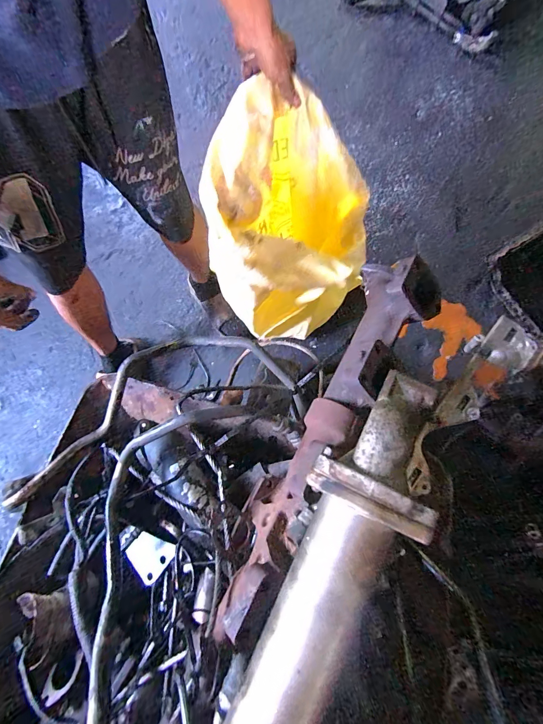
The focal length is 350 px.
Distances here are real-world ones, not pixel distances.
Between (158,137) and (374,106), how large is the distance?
3.944 feet

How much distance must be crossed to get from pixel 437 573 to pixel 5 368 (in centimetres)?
123.3

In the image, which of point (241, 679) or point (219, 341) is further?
point (219, 341)

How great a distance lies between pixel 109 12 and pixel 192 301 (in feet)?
2.497

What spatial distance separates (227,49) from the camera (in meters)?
1.302

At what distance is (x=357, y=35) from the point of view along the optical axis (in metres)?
1.388

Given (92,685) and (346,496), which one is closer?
(346,496)

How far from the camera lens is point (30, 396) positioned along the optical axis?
1048mm

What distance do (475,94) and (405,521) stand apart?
163.9 cm

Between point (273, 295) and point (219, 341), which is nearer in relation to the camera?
point (219, 341)

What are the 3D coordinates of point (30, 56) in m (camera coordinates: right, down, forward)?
(-0.256, -0.325, 0.370)

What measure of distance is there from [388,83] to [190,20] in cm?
76.6

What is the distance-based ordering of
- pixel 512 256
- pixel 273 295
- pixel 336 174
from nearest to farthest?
1. pixel 336 174
2. pixel 273 295
3. pixel 512 256

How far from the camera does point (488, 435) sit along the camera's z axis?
1027 millimetres

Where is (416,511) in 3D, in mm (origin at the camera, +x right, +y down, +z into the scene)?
(131, 135, 315)

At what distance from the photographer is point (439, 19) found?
4.351 ft

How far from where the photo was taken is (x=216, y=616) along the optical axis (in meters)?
0.430

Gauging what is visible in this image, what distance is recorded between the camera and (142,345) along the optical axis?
1.076 m

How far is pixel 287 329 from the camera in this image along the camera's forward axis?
0.974m

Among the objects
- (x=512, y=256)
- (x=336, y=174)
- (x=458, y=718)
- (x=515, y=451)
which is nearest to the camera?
(x=458, y=718)

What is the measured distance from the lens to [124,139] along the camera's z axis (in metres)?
0.502

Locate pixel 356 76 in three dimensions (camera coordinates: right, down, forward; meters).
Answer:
(0.339, -1.139, 1.389)

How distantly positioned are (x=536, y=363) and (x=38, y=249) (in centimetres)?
114.7
